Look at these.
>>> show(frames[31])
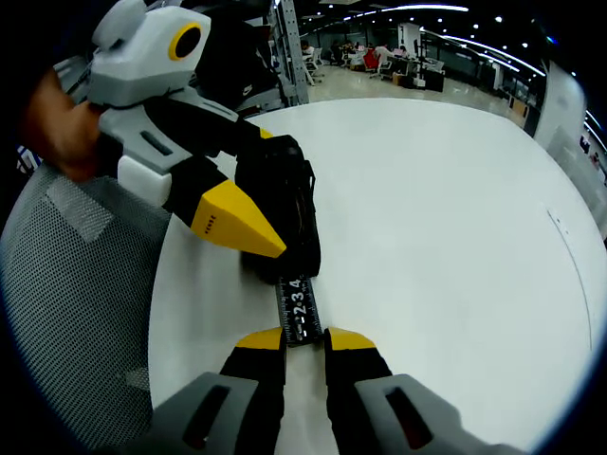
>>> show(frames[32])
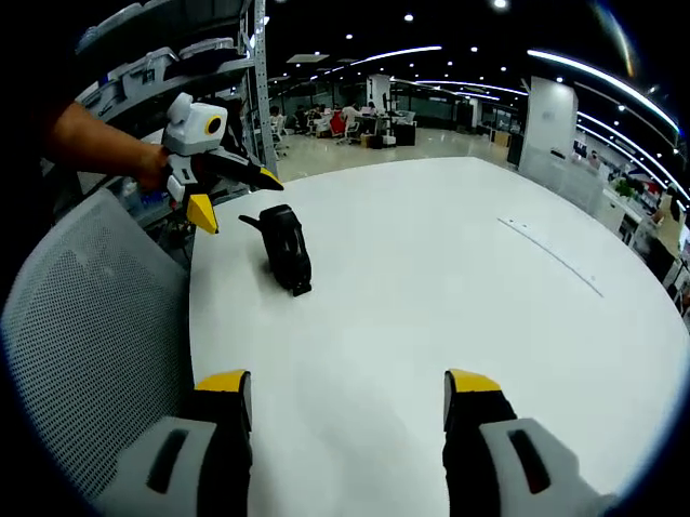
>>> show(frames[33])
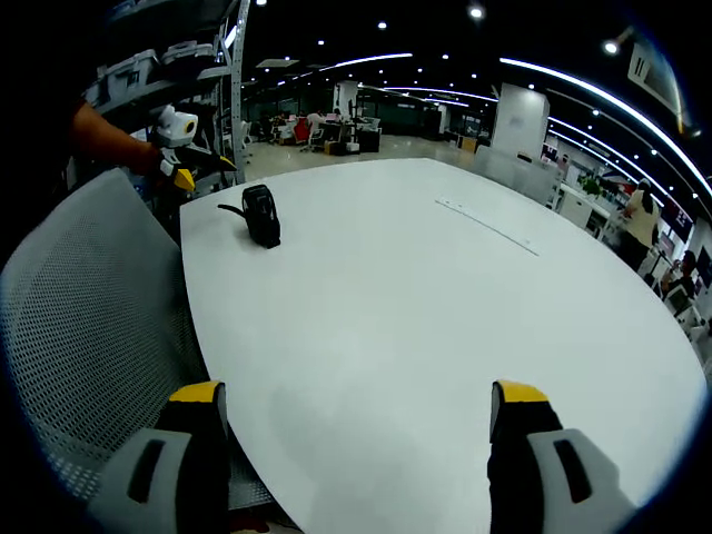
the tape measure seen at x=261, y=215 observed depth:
0.336m.
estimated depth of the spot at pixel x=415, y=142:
5.399m.
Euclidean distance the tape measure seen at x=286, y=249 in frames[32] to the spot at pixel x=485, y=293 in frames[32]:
0.254m.
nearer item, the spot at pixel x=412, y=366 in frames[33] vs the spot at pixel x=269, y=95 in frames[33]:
The spot at pixel x=412, y=366 in frames[33].
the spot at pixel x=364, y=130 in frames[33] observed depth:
4.558m.
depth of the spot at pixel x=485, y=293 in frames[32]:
0.254m.
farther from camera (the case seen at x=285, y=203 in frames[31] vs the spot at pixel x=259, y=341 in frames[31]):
The case seen at x=285, y=203 in frames[31].
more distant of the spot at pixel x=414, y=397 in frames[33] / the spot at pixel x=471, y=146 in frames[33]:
The spot at pixel x=471, y=146 in frames[33].
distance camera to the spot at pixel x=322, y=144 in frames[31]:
0.267m.
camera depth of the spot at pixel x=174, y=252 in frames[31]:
0.184m.
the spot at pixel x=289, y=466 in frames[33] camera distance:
0.131m.
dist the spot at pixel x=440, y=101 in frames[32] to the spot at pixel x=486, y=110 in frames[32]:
1.396m.
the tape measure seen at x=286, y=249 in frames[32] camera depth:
0.256m.
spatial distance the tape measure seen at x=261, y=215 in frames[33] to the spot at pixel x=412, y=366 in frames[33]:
0.300m.
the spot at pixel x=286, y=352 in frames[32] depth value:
0.208m.
